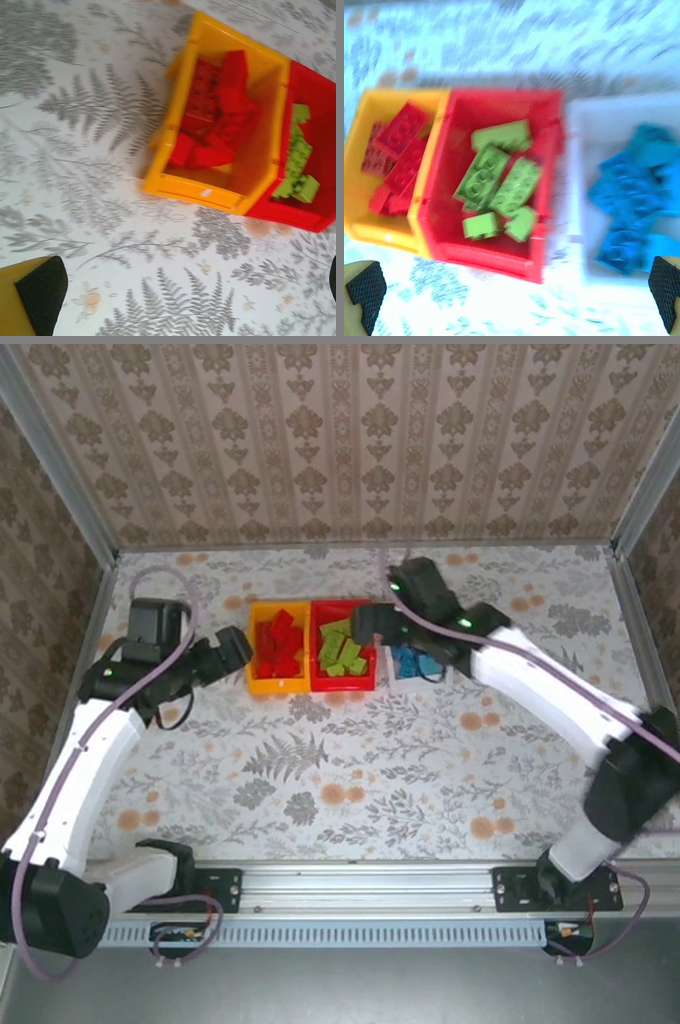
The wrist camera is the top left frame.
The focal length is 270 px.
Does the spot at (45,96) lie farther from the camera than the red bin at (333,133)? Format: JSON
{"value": false}
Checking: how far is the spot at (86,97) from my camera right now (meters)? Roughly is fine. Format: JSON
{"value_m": 0.30}
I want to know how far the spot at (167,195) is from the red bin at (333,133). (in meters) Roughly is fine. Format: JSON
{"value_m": 0.24}
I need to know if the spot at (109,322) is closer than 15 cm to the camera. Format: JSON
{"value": false}
